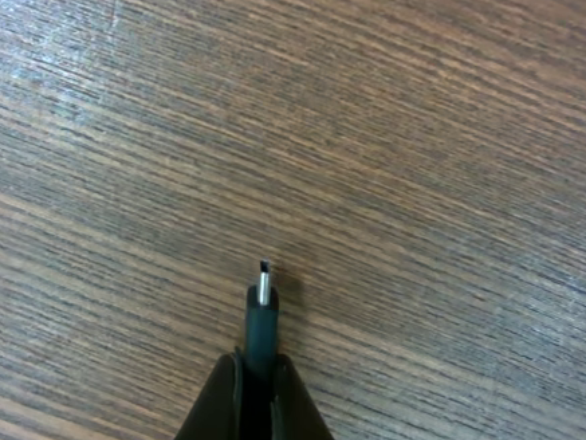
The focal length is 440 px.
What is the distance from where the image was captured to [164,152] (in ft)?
0.30

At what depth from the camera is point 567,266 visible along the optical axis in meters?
0.10

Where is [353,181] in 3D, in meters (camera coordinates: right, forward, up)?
(0.012, 0.092, 0.008)

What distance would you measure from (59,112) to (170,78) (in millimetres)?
25

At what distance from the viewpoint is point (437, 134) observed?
9.2cm

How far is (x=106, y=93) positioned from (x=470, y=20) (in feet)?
0.25

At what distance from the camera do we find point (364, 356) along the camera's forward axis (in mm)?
97

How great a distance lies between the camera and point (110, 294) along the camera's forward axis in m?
0.09

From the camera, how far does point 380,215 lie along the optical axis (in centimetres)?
9.3

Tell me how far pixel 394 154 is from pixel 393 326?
0.04m

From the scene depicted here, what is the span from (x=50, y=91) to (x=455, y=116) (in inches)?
3.34

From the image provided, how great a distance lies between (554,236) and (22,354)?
0.394ft

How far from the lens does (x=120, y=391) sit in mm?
97

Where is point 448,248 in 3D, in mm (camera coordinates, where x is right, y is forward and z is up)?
(33, 95, -6)

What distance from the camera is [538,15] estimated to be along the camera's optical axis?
0.09 m

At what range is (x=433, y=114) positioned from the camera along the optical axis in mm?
91

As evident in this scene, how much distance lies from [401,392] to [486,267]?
3.3cm

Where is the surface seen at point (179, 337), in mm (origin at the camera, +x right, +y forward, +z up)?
(-26, 96, -26)
